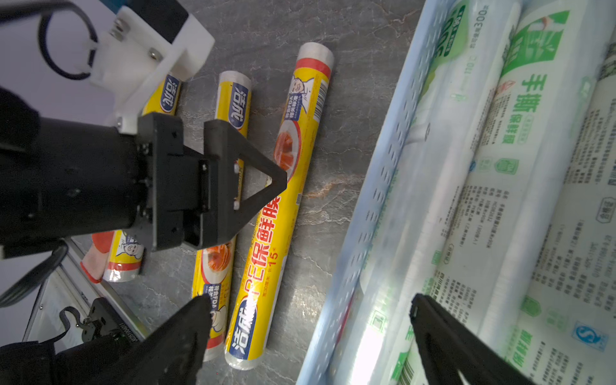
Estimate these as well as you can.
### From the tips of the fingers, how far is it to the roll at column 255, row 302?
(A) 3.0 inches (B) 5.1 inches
(B)

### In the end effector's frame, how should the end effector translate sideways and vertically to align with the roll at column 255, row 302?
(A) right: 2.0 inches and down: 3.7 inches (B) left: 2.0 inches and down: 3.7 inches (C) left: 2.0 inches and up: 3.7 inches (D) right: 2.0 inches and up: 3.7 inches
(B)

